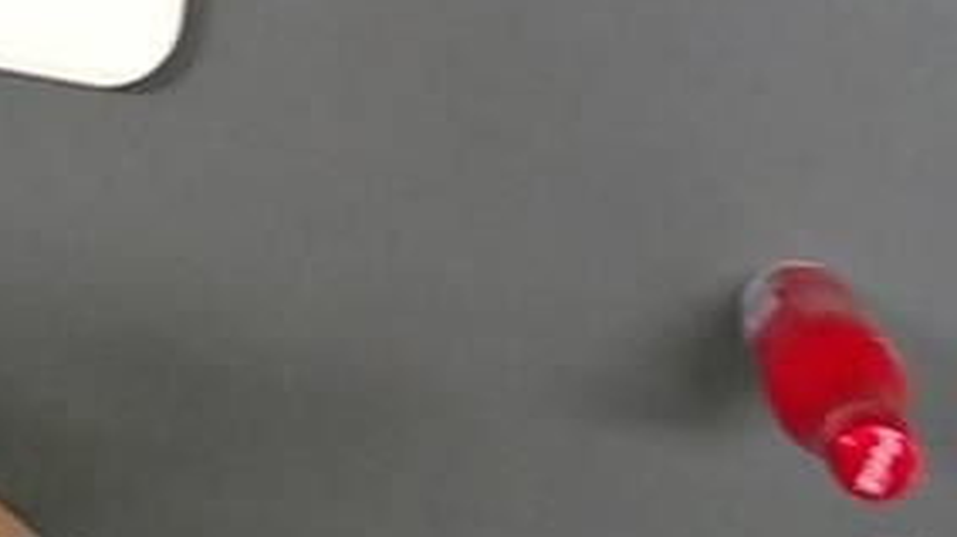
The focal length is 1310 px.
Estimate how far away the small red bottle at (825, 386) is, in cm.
48.6
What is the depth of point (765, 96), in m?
0.591
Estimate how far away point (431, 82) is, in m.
0.596
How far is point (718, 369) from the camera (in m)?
0.606
